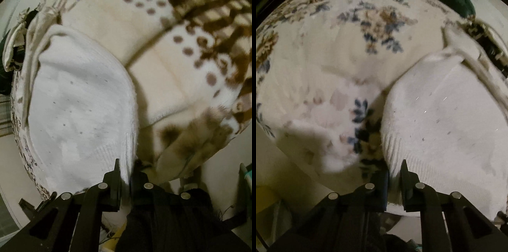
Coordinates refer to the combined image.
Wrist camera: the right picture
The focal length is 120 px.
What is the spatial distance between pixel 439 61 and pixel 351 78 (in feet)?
0.568

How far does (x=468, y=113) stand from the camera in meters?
0.188

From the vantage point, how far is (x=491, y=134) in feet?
0.633

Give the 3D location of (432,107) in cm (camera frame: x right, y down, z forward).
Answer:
(8.1, -3.1, 17.6)

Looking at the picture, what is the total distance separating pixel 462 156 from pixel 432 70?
171mm

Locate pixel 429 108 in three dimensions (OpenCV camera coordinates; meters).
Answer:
(0.075, -0.028, 0.175)

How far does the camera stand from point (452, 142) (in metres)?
0.181

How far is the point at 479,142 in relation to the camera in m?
0.189

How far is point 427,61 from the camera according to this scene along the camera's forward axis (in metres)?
0.190

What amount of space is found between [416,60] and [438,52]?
0.219ft

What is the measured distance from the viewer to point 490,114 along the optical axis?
0.199 metres

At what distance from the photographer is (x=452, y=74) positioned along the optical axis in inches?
7.55

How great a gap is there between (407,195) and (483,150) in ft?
0.788

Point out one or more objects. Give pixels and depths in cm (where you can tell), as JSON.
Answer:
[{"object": "cream floral bedspread", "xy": [330, 48]}, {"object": "fluffy pale cloth", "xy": [444, 129], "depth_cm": 17.9}]

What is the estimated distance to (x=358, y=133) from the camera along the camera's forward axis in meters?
0.171
